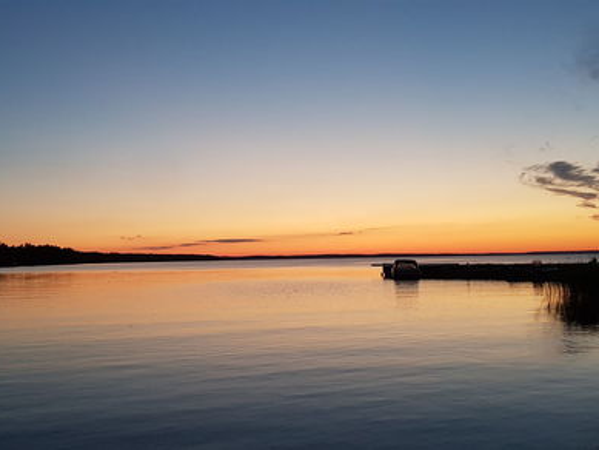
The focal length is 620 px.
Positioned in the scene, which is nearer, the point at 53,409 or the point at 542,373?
the point at 53,409

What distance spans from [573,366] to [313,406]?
11.8 meters

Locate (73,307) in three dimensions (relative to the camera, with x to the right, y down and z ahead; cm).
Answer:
(-2161, 788, 5812)

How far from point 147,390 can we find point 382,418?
8310 mm

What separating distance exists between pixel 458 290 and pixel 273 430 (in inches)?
2426

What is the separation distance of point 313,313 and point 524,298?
2252cm

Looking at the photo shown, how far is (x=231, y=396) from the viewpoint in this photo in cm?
1908

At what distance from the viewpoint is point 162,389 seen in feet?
67.2

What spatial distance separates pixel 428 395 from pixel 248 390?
5.69 meters

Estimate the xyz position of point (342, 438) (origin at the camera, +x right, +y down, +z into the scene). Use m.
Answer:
(0.98, 4.89, 14.22)

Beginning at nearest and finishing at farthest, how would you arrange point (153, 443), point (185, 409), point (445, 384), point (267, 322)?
point (153, 443), point (185, 409), point (445, 384), point (267, 322)

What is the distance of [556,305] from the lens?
48.9 meters

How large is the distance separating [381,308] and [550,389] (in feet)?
110

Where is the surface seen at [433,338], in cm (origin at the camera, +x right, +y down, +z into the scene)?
(709, 601, 3310)

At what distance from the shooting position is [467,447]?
1348 centimetres

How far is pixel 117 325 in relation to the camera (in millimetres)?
42108

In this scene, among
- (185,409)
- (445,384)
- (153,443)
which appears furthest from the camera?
(445,384)

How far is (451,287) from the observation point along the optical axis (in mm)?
79936

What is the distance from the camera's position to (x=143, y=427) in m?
15.5

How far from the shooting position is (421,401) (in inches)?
715

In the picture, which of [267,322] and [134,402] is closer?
[134,402]

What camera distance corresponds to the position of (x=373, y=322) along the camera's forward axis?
42.0m

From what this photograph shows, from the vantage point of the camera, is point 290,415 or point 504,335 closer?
point 290,415
